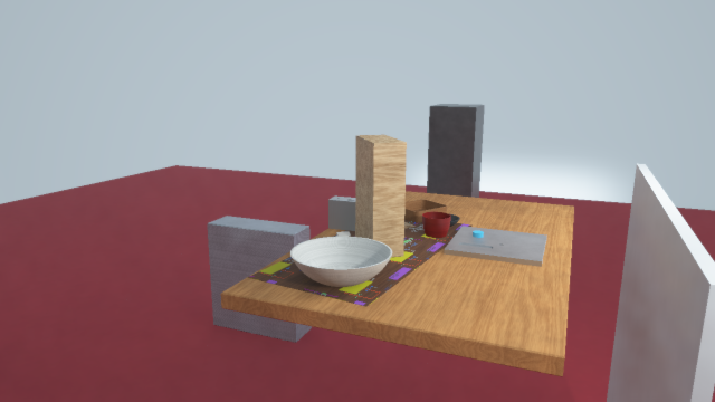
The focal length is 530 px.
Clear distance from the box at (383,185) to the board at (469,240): 8.3 cm
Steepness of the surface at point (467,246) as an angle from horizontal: 1 degree
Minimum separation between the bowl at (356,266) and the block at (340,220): 19.8 cm
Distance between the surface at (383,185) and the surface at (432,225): 20.6 cm
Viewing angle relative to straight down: 77 degrees
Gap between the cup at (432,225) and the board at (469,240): 1.9 cm
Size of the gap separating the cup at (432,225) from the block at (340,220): 14.2 cm
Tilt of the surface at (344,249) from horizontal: 52 degrees
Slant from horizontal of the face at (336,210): 90 degrees
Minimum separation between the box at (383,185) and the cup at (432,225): 8.8 cm
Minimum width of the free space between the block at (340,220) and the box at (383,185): 5.8 cm
